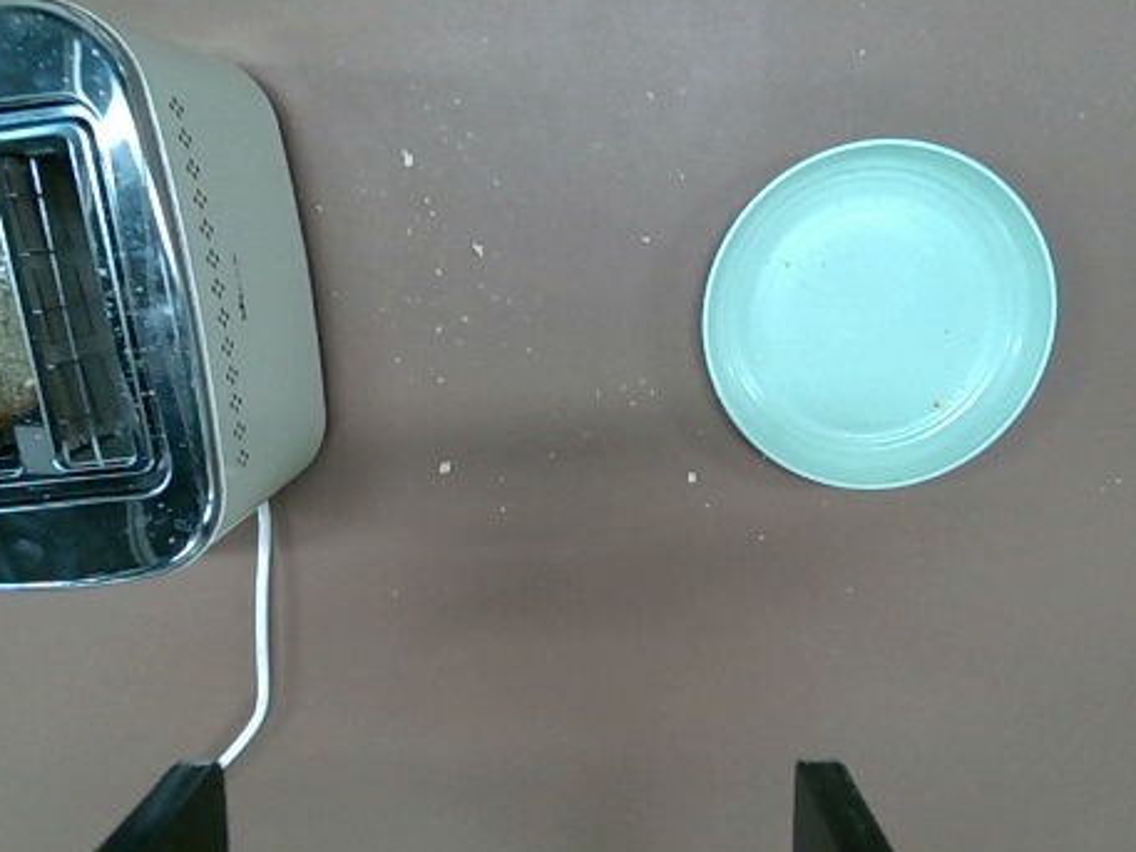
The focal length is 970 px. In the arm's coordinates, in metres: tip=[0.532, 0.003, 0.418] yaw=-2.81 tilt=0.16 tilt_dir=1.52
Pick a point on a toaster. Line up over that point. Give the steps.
Toaster: pixel (110, 157)
Where the gripper would land: (600, 352)
Offset right in the image ≈ -0.188 m
Offset up in the image ≈ 0.113 m
Image right, in the arm's axes = (cos(yaw), sin(yaw)) = (cos(-2.81), sin(-2.81)) = (-0.946, -0.326)
Image up, in the arm's axes = (-sin(yaw), cos(yaw)) = (0.326, -0.946)
Move = offset right × image right + offset up × image up = -0.188 × (-0.946, -0.326) + 0.113 × (0.326, -0.946) = (0.215, -0.046) m
New position = tip + move = (0.532, 0.003) + (0.215, -0.046) = (0.747, -0.043) m
Distance to move = √(0.215² + (-0.046)²) = 0.220 m
Lined up before moving (within 0.02 m)? 0.220 ≥ 0.02, so no
